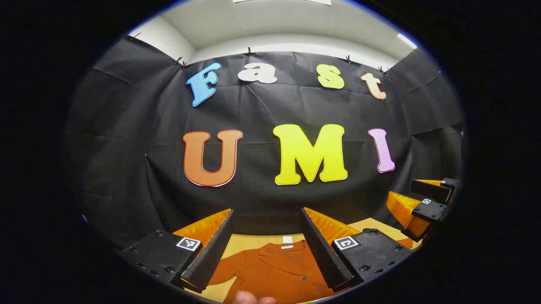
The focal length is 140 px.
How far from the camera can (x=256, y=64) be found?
0.65 m

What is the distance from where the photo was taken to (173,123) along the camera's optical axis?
59.3 cm

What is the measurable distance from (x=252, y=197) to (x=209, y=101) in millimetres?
595

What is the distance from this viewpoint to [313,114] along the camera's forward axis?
24.09 inches

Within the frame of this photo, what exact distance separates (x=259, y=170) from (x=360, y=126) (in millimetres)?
585

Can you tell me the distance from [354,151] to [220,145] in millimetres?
647

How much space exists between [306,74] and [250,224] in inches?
38.73

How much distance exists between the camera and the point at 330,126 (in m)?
0.59

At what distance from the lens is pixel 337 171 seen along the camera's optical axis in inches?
22.46

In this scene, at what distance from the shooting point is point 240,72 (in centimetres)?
63.6

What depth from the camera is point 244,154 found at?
0.59 meters

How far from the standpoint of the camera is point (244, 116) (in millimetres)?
611

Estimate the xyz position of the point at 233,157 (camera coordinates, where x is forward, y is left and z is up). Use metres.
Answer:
(0.584, 0.158, -0.008)

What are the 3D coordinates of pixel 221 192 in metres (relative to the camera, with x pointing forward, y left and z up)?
(0.569, 0.221, -0.190)
